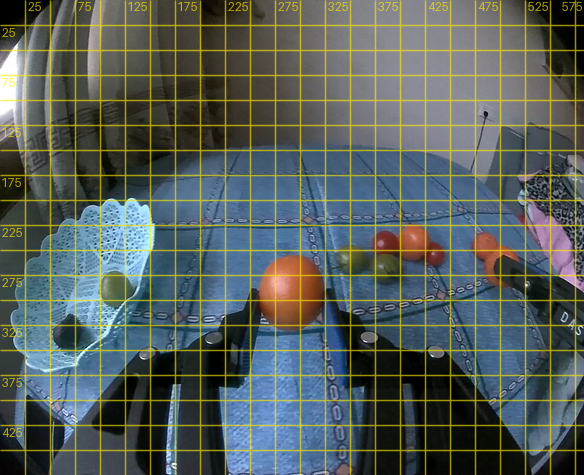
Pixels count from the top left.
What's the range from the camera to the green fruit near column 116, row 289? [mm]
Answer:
154 mm from the camera.
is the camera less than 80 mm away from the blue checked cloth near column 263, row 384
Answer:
no
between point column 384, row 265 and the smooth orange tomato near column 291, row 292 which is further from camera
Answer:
Farther: point column 384, row 265
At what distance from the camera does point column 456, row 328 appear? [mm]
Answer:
It's about 159 mm away.
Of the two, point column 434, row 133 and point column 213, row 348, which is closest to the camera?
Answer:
The closer one is point column 213, row 348.
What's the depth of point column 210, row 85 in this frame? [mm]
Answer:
The depth is 814 mm.
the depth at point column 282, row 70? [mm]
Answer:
I'd estimate 847 mm.
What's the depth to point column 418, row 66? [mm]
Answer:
Its depth is about 764 mm.
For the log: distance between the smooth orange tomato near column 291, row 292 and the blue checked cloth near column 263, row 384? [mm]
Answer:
I'd say 86 mm.
